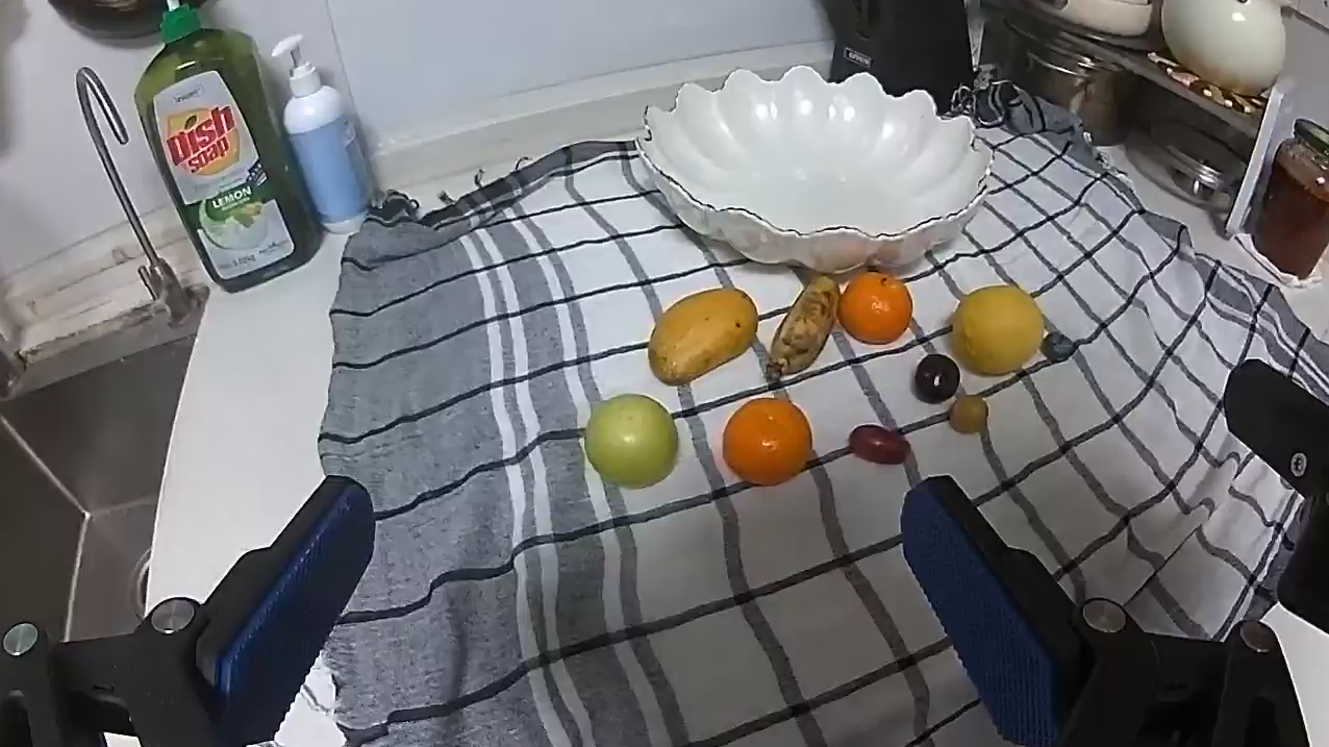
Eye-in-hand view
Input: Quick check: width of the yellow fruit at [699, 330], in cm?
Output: 4.5 cm
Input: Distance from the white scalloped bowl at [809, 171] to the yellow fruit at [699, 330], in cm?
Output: 25.5 cm
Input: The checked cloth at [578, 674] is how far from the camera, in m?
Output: 0.249 m
